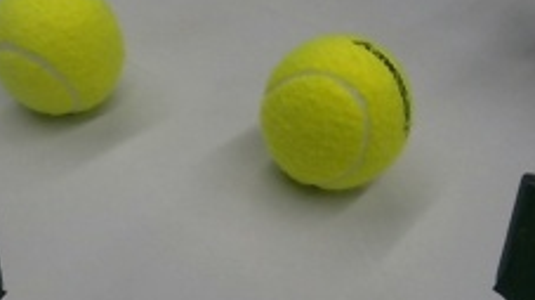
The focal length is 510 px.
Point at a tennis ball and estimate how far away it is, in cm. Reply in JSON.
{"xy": [335, 102], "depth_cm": 19.8}
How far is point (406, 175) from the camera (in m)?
0.250
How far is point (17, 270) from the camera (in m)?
0.201
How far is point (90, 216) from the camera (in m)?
0.223
